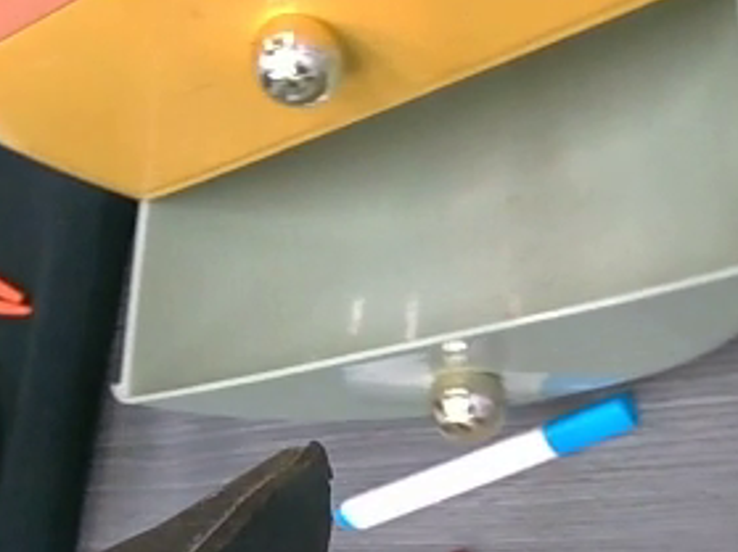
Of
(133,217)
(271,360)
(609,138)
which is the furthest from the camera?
(133,217)

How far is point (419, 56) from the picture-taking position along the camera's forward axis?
276mm

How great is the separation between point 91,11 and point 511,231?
15.0 centimetres

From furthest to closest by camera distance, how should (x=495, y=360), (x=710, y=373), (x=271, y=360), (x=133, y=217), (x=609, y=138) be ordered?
(x=133, y=217)
(x=271, y=360)
(x=609, y=138)
(x=710, y=373)
(x=495, y=360)

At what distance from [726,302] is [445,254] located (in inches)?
5.47

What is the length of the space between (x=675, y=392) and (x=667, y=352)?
0.048 meters

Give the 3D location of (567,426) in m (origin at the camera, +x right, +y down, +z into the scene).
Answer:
(0.065, 0.049, 0.331)

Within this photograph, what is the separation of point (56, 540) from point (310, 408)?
0.698 feet

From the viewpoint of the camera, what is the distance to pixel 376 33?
10.55 inches

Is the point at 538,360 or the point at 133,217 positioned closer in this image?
the point at 538,360

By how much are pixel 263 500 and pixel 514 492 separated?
0.773 feet

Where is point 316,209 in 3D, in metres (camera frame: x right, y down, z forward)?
(-0.017, -0.023, 0.380)

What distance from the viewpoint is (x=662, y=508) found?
312mm

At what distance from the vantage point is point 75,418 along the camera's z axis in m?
0.498

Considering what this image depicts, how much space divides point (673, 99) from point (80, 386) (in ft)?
1.014

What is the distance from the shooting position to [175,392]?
12.74 inches

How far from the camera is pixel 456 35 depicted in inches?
10.51

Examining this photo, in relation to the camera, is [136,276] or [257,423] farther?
[257,423]

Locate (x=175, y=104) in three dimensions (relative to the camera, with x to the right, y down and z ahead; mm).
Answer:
(-51, -46, 302)

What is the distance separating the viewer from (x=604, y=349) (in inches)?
10.84

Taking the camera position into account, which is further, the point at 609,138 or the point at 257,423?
the point at 257,423

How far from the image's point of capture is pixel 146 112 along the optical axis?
308 mm

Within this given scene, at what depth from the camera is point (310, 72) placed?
26.3 centimetres
